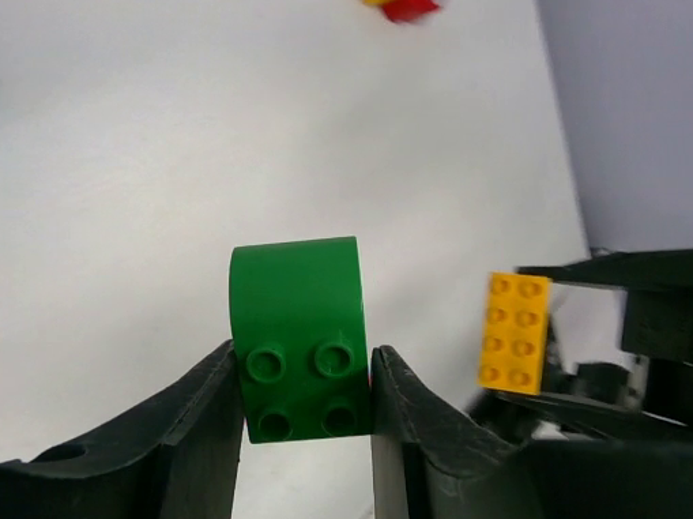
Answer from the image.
Input: need distance the point at <110, 297> to the point at <121, 213>
(Unit: mm) Answer in JSON.
Output: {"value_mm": 54}
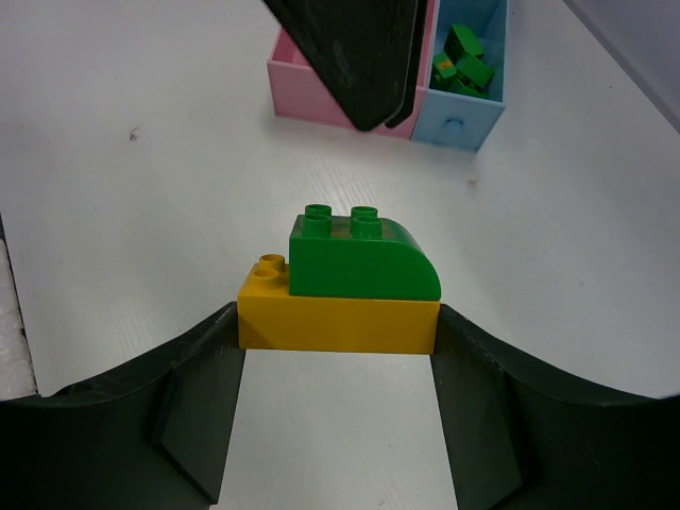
Input: need distance the point at <142, 422> to the point at <228, 79>
(Unit: mm) Answer in JSON.
Output: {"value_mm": 461}
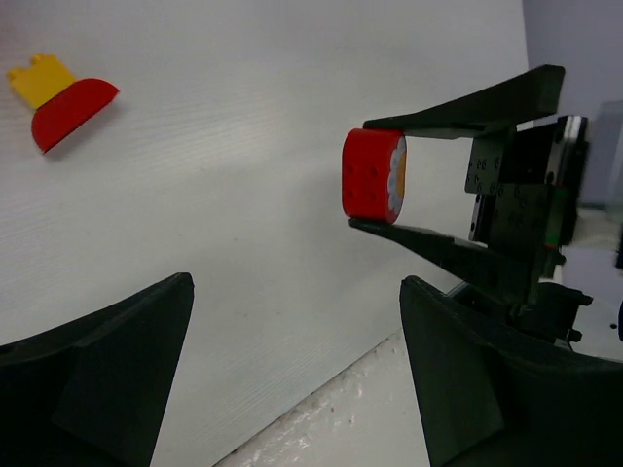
Input: need distance the point at <199, 35> to the point at <213, 251>
(Unit: mm) Answer in JSON.
Output: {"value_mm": 181}
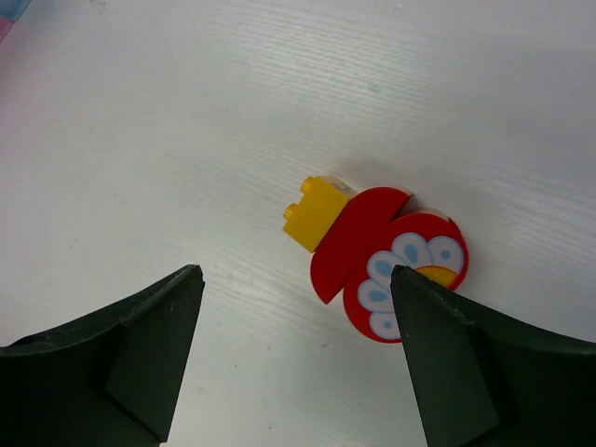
Input: need distance the point at <131, 398> to the point at <338, 203>
(Unit: mm) Answer in JSON.
Output: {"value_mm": 109}
